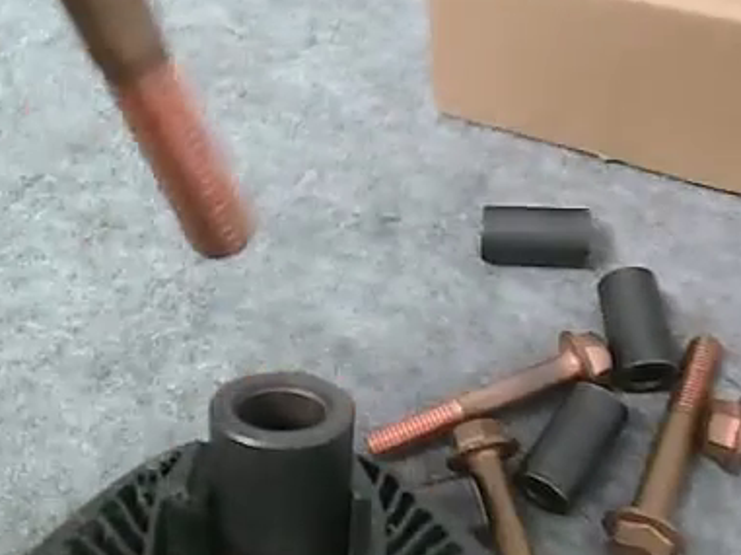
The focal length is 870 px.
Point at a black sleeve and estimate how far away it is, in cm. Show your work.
Position in the image: (277, 536)
Edge pixels: (209, 517), (351, 517)
Span in the image = 351 - 209 = 142 px
Real span ≈ 2.0 cm
Distance from the camera = focal length · real span / span in the image = 870 · 2.0 / 142 = 12.3 cm
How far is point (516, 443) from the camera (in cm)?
24.3
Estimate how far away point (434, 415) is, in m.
0.25
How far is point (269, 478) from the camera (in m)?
0.12
